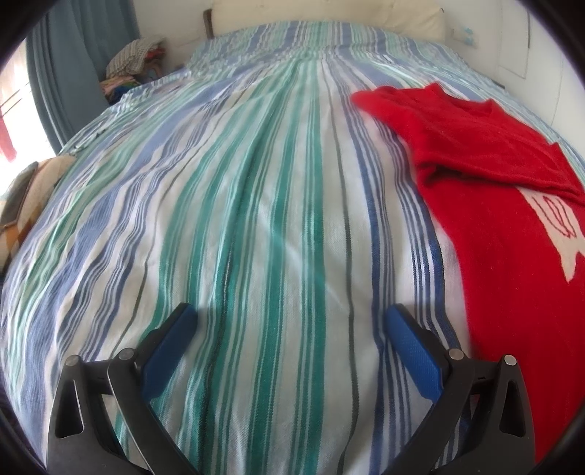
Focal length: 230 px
### For this image, determine the depth of point column 402, row 113. Use a full sentence.
Measured from the camera, point column 402, row 113 is 15.4 cm away.

### Point column 281, row 274 or point column 180, row 188, farther from camera? Use a full sentence.
Of point column 281, row 274 and point column 180, row 188, the one sitting further away is point column 180, row 188.

### Point column 390, row 142 vs point column 404, row 387: how much deeper into the scene is the first? Use a full sentence.
Subtracting the depth of point column 404, row 387 from that of point column 390, row 142 gives 9.8 cm.

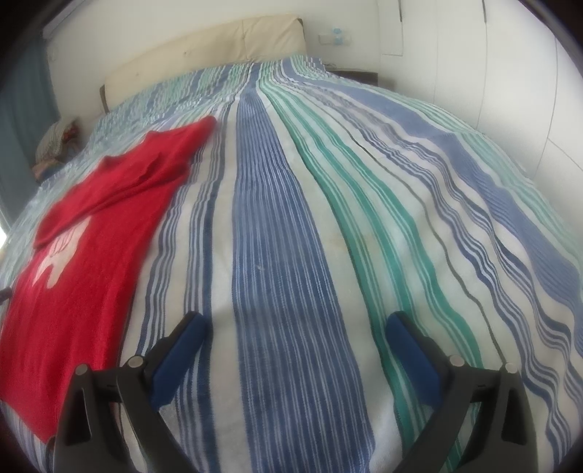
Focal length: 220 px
### For this image, determine the depth of point column 206, row 429. Use a full sentence.
Measured from the camera, point column 206, row 429 is 6.5 cm away.

### Point column 346, row 399 or point column 411, row 148, farther from camera? Use a full sentence.
Of point column 346, row 399 and point column 411, row 148, the one sitting further away is point column 411, row 148.

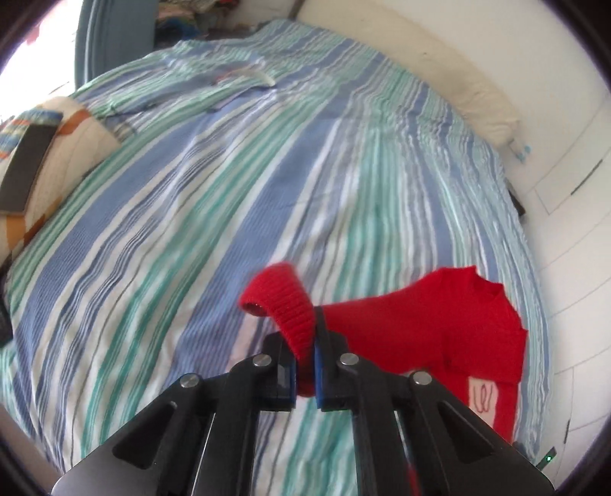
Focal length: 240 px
### For this image, determine the depth of point column 349, row 101. Use a full sentence.
Measured from the camera, point column 349, row 101 is 63.9 cm away.

### Point column 242, row 372 or point column 158, row 219, farther from camera? Use a full sentence.
Of point column 242, row 372 and point column 158, row 219, the one sitting further away is point column 158, row 219.

